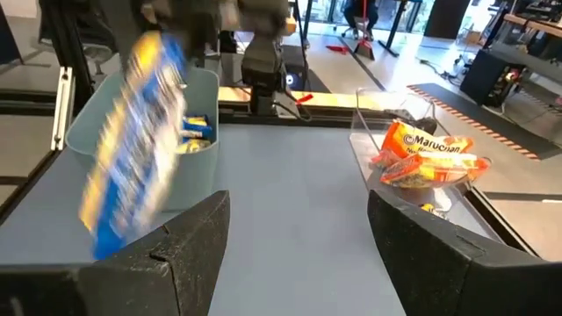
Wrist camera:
> To open up the sideways distance to the packet located at (x=430, y=169), should the arm shift left or right as seen by the wrist camera?
left
> If the bin located at (x=191, y=183) were pushed to the left in the image, would it end up nearer the photo's centre?
no
